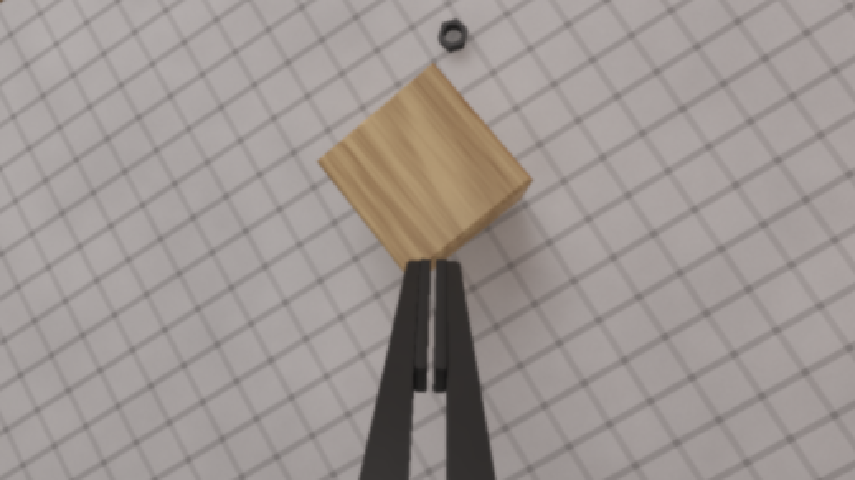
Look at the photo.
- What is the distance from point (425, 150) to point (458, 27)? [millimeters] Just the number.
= 68
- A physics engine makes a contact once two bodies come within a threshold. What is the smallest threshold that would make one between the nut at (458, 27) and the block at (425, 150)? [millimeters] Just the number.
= 21
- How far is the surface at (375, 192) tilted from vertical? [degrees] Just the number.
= 90
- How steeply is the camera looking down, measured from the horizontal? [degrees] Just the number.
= 82
